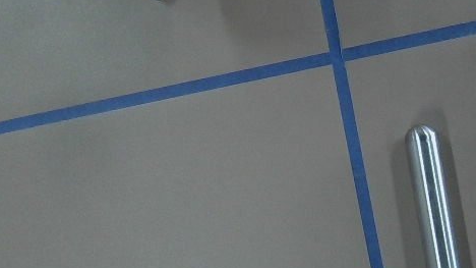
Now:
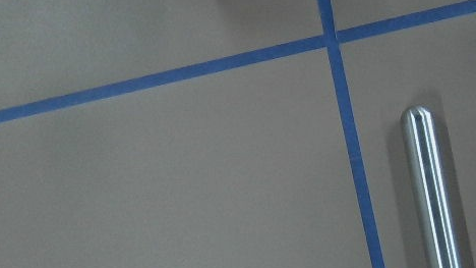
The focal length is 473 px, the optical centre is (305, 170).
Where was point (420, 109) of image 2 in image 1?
[425, 129]
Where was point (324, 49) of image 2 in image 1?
[330, 66]
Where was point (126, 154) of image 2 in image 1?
[131, 167]
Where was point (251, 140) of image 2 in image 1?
[256, 155]
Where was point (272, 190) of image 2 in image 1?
[275, 205]
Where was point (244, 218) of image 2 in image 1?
[248, 233]
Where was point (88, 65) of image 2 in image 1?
[94, 78]
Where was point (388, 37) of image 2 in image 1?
[393, 55]
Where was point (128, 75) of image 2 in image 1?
[134, 89]
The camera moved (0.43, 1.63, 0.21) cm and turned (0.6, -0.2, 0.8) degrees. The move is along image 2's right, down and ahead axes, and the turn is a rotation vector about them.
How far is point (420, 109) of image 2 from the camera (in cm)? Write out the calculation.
Match in image 1: (425, 129)
Lens distortion: small
With the camera's turn undone = (425, 129) rotated by (-0.6, 0.2, -0.8) degrees = (426, 132)
Disparity in y = 132 - 109 = 23 px
Pixels from centre = 132 - 170 = -38 px
Depth = (focal length * move down - pixels from centre * move ahead) / disparity = (473 * 1.63 - (-38) * 0.21) / 23 = (770.99 - (-7.98)) / 23 = 778.97 / 23 = 33.9 cm
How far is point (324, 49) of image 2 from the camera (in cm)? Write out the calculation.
Match in image 1: (330, 66)
Lens distortion: small
With the camera's turn undone = (330, 66) rotated by (-0.6, 0.2, -0.8) degrees = (330, 71)
Disparity in y = 71 - 49 = 22 px
Pixels from centre = 71 - 170 = -99 px
Depth = (focal length * move down - pixels from centre * move ahead) / disparity = (473 * 1.63 - (-99) * 0.21) / 22 = (770.99 - (-20.79)) / 22 = 791.78 / 22 = 36.0 cm
